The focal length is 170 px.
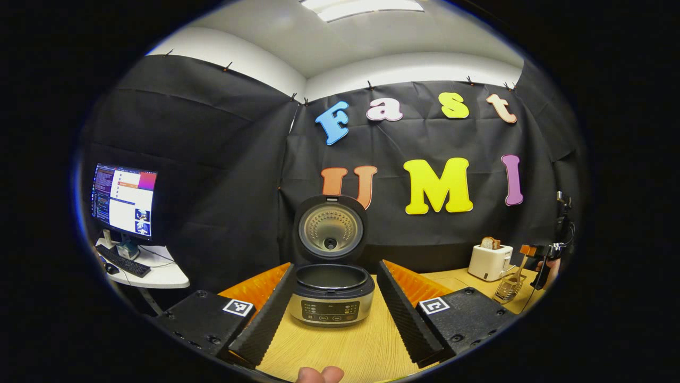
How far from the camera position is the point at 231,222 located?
74.8cm

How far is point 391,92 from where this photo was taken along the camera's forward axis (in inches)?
35.13

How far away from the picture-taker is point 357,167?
35.37 inches

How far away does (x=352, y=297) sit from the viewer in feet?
0.91

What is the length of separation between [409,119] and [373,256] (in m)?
0.85

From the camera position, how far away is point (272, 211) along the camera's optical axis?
38.18 inches

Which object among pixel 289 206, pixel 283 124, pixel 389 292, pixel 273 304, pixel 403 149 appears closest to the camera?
pixel 273 304

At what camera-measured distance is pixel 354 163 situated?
91.2 cm

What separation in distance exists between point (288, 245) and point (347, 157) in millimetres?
694

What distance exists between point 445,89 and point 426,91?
0.14m

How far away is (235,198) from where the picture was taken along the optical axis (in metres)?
0.78

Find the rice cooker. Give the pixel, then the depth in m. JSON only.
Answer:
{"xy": [332, 301], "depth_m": 0.265}

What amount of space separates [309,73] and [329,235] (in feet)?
8.52

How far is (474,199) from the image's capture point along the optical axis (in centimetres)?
58.7

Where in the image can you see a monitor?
[123, 202]

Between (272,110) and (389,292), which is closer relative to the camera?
(389,292)

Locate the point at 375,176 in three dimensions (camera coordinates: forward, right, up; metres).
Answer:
(0.841, 0.186, 0.098)

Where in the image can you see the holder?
(508, 288)

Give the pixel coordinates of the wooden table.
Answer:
(350, 348)

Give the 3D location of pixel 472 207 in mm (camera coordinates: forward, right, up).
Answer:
(587, 600, -74)

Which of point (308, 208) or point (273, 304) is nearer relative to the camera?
point (273, 304)
